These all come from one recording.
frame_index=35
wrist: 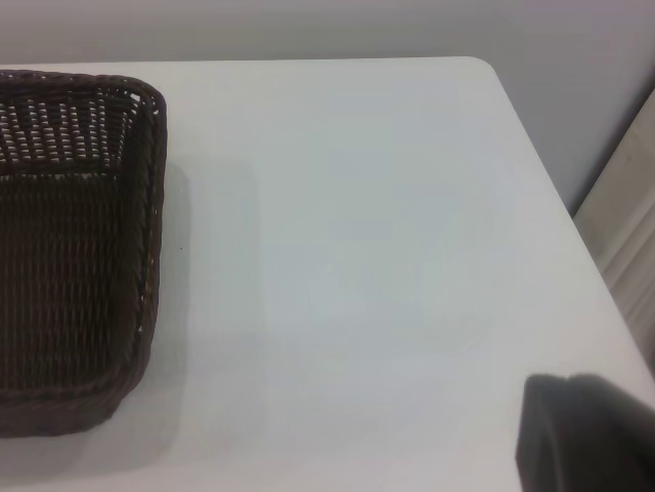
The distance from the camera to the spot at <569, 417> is 10.4 centimetres.
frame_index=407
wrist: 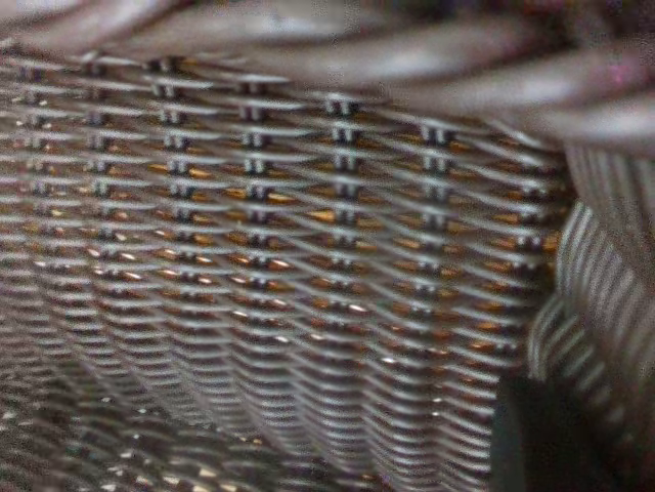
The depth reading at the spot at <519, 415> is 10.5 centimetres.
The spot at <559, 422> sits 10.2 centimetres from the camera.
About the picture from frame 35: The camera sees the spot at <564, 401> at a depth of 11.3 centimetres.
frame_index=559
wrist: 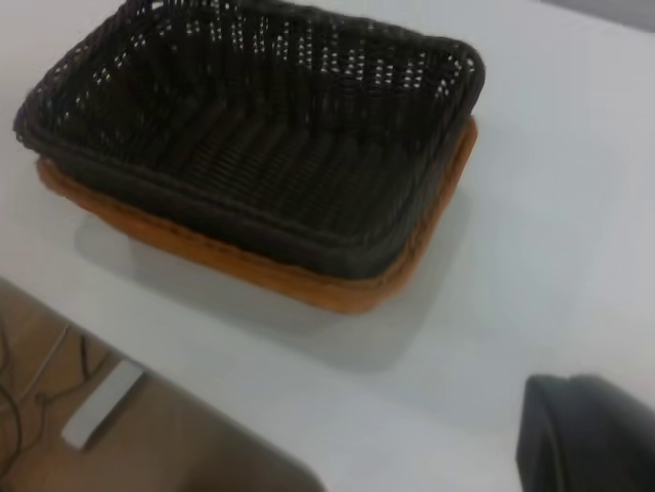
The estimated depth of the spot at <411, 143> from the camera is 53.4 centimetres.
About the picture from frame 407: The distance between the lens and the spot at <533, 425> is 10.1 centimetres.
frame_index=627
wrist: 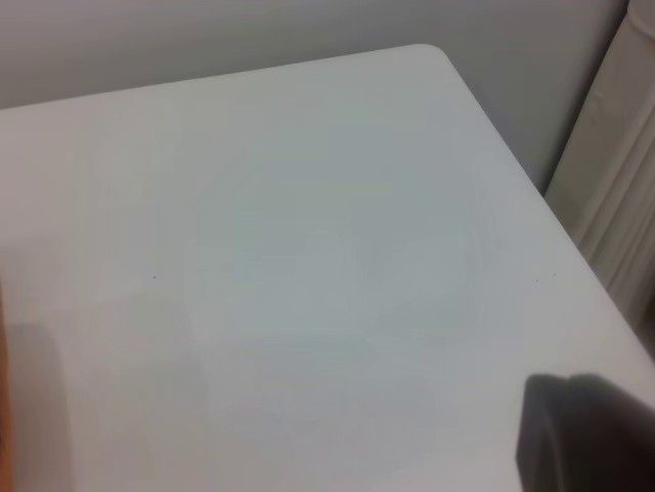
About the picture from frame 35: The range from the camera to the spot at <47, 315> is 44.8 centimetres.
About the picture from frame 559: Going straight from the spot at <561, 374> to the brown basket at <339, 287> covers 15.6 centimetres.
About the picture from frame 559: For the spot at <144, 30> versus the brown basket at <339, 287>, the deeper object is the spot at <144, 30>.
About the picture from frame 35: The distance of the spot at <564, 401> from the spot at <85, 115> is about 48.1 centimetres.
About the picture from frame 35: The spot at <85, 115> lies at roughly 50.9 centimetres from the camera.
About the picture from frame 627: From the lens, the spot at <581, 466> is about 8.9 centimetres away.
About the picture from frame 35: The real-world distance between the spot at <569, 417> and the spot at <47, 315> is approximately 41.9 centimetres.
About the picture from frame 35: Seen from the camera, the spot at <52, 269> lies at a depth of 47.4 centimetres.
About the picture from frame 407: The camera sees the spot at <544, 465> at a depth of 8.9 centimetres.
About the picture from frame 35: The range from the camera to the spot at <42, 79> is 48.8 centimetres.
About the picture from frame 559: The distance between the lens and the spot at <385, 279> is 40.6 centimetres.
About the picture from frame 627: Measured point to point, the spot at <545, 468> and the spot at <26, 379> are 40.7 centimetres apart.
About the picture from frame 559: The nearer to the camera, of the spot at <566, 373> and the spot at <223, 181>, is the spot at <566, 373>.
